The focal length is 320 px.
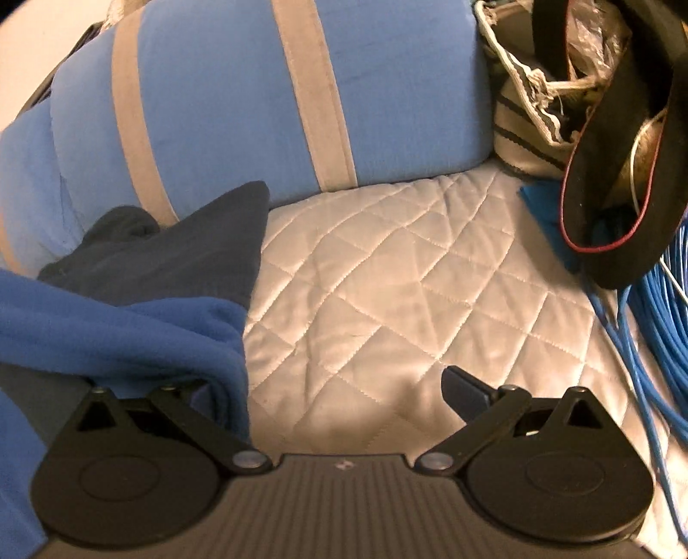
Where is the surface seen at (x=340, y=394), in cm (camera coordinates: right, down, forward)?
(-0.3, 6.0, 17.9)

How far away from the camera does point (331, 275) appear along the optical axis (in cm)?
23.8

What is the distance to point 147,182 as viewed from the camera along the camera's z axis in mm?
308

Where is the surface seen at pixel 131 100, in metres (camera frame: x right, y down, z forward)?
(-0.243, -0.217, 0.256)

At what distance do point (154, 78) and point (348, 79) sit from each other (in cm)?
21.6

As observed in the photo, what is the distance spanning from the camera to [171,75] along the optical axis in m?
0.247

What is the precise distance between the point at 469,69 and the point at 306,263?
10.02 inches

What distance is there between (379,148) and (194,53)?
22.7 cm

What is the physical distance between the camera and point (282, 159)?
30.4 cm

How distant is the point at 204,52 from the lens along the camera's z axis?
238 mm

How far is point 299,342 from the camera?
0.696 feet

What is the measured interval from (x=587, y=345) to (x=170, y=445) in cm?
22.4

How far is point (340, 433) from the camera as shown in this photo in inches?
6.43

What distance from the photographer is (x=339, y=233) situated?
0.265 m

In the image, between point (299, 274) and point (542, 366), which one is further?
point (299, 274)

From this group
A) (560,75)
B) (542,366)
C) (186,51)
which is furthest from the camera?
(186,51)

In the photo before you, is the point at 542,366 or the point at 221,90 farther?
the point at 221,90

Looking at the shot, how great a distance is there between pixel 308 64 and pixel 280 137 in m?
0.081

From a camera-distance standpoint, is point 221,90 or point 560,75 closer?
point 560,75

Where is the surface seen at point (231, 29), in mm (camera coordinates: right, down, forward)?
(-115, -265, 227)

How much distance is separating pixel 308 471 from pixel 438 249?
8.59 inches

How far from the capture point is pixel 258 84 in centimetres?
25.9

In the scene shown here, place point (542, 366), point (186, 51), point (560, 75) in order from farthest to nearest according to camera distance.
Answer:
point (186, 51) > point (560, 75) > point (542, 366)
